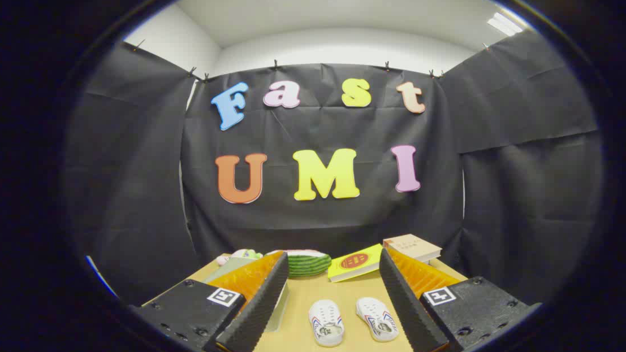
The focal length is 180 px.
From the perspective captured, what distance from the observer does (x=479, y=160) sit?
0.737 meters

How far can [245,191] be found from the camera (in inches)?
39.44

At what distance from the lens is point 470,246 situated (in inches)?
28.91

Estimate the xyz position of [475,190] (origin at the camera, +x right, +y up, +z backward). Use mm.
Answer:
(992, -107, -784)

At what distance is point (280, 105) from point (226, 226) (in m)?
0.909

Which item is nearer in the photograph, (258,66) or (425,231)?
(425,231)

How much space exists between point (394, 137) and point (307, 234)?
2.633 ft

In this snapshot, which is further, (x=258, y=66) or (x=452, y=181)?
(x=258, y=66)

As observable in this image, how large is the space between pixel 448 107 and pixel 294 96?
42.34 inches

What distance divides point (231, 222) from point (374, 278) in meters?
0.846

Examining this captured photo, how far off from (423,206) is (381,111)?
0.704 meters

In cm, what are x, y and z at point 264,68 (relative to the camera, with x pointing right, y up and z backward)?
(-38.2, 90.1, -108.3)

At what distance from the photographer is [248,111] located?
1.054m

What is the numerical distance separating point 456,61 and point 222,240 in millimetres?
2705

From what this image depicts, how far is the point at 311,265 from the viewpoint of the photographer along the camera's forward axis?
0.658 meters

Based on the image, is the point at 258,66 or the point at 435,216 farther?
the point at 258,66

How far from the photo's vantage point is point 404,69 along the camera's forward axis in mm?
1023

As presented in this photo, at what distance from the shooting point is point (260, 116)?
3.424ft

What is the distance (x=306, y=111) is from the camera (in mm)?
1024

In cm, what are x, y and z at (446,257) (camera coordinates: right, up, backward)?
(86.3, -63.6, -83.9)

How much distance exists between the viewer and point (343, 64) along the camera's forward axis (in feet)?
3.439
